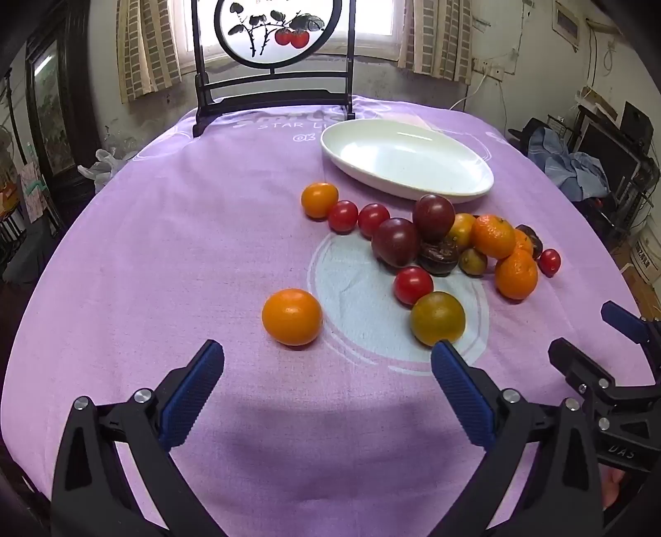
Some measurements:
In the image, should the white plate at [400, 159] move up or down to reach the purple cloth at [341, 435]?
[A] up [B] down
Answer: [B]
Is the small orange tomato at [320, 196] too wide for the jaws at an opening of 0.5in?
[A] Yes [B] No
Answer: [A]
To be placed on the small orange tomato at [320, 196], does the purple cloth at [341, 435] have to go down or up in the frame?
[A] up [B] down
Answer: [A]
Is the white plate at [400, 159] farther from the camera or closer to it than the purple cloth at [341, 435]?
[A] closer [B] farther
Answer: [B]
The small orange tomato at [320, 196] is staying where it is; to get the white plate at [400, 159] there, must it go farther from the camera or closer to it?
[A] farther [B] closer
Answer: [B]
